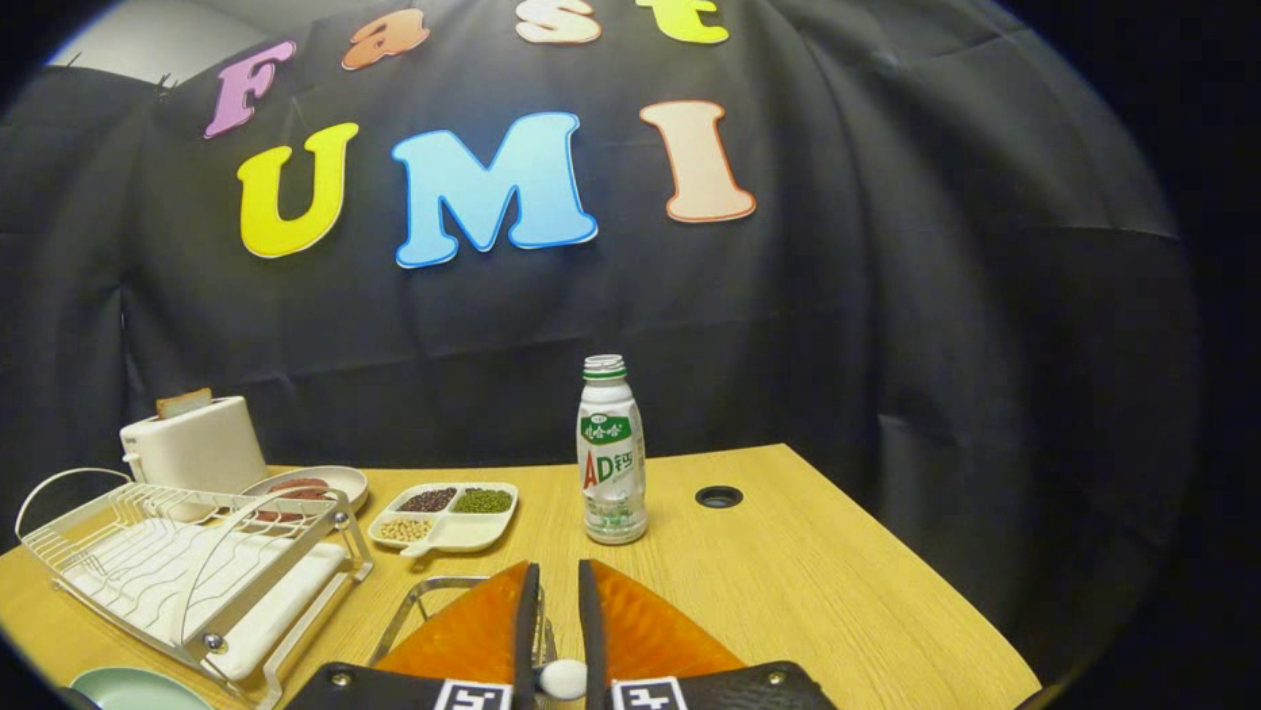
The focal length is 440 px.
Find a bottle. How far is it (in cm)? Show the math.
Position in the image: (611, 448)
Endpoints: (576, 451), (643, 448)
Size in the image = √((643 − 576)² + (451 − 448)²) = 67 px
Actual size ≈ 6.0 cm
Distance = focal length × actual size ÷ size in the image = 440 × 6.0 ÷ 67 = 39.4 cm
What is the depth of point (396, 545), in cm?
40.9
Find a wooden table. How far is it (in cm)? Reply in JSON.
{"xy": [810, 590], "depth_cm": 27.5}
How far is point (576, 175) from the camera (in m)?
0.668
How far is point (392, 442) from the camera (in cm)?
75.6
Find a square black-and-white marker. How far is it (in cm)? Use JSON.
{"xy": [472, 703], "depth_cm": 6.0}
